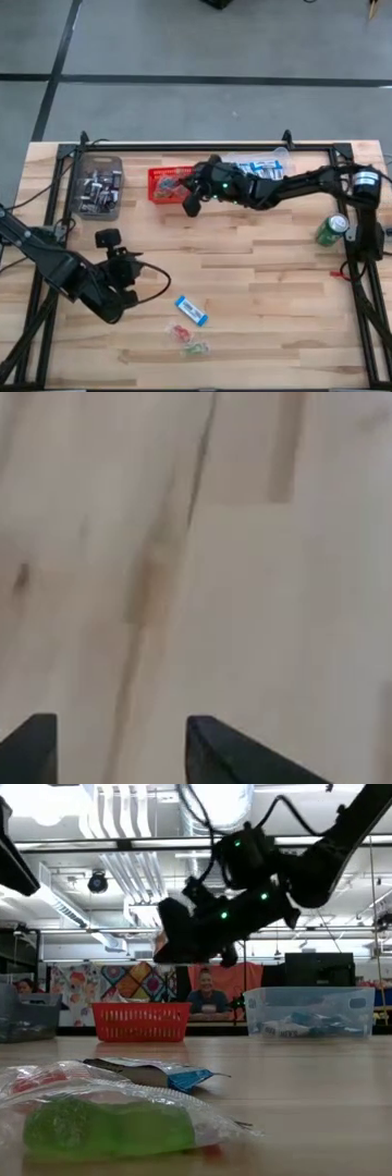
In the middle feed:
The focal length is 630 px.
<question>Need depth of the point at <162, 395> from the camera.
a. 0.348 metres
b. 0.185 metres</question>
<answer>a.</answer>
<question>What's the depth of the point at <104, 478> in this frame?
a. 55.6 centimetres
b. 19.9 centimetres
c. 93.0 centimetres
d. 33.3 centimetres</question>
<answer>d.</answer>
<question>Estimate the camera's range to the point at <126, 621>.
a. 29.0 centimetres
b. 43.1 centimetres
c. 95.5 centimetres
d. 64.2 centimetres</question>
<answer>a.</answer>
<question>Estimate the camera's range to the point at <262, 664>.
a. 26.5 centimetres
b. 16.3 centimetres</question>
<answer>a.</answer>
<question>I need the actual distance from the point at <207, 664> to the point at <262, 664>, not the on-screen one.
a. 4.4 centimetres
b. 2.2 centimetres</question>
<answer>b.</answer>
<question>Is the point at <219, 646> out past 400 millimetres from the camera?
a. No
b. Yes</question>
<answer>a.</answer>
